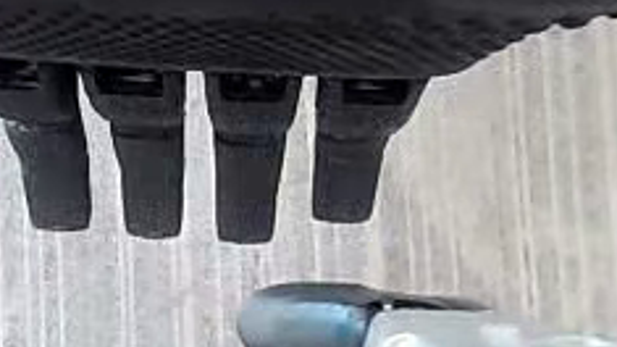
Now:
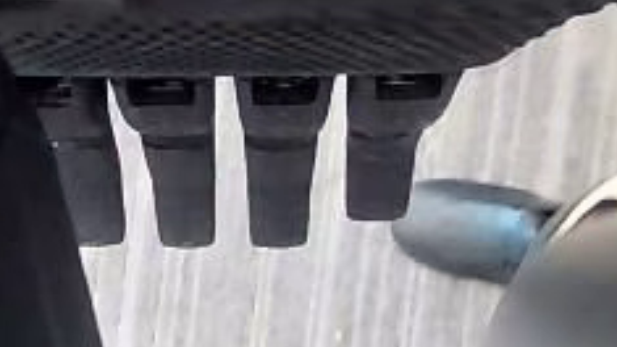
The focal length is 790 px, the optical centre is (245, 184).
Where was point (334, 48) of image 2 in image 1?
on the gripper
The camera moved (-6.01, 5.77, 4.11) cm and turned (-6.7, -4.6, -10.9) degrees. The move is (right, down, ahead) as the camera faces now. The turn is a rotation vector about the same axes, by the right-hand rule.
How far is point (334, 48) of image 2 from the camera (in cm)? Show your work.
In image 1: it moves with the camera, so can't triangulate
Depth: about 8.9 cm
